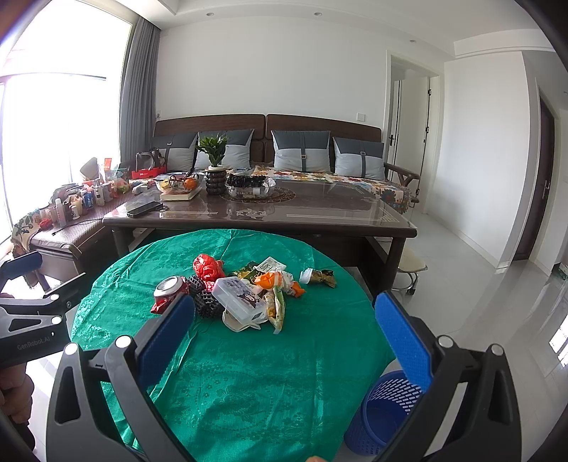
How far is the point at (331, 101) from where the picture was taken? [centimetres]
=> 200.5 centimetres.
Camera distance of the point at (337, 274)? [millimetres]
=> 533 millimetres.
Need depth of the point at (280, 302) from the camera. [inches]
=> 14.7 inches.
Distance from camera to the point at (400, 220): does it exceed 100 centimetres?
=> No.
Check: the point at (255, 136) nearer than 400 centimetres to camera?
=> Yes.
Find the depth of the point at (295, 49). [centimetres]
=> 173.0 centimetres.
